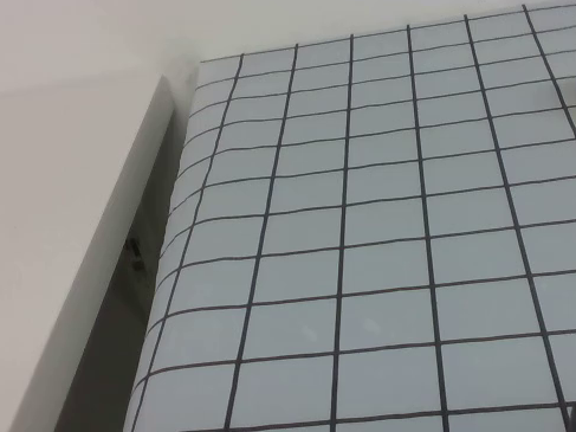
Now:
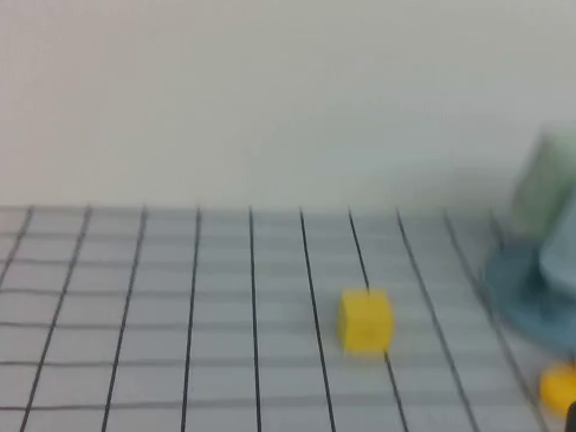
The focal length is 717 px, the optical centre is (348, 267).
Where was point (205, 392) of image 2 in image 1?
[445, 185]
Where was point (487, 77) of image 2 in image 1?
out of view
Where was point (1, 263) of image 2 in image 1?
[222, 105]
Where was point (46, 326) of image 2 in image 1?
[273, 146]
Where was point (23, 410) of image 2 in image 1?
[263, 221]
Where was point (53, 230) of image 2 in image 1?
[266, 70]
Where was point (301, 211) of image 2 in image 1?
out of view
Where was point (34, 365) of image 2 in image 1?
[268, 183]
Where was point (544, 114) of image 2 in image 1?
out of view
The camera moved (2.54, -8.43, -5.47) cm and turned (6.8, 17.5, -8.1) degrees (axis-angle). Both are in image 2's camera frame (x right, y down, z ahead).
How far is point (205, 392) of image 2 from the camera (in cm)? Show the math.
Same point in image 1: (445, 185)
Lens distortion: small
Corrected for the turn = (445, 185) rotated by (-6.8, -17.5, 8.1) degrees = (229, 270)
Shift in y = 270 − 392 = -122 px
Pixels from centre = 270 − 267 = 3 px
Depth = (focal length × move down − pixels from centre × move ahead) / shift = (717 × (-8.43) − 3 × (-5.47)) / (-122) = (-6044.31 − (-16.41)) / (-122) = -6027.9 / (-122) = 49.4 cm
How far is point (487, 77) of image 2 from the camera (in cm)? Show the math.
Same point in image 1: out of view, so can't triangulate
Depth by eye ≈ 65.1 cm
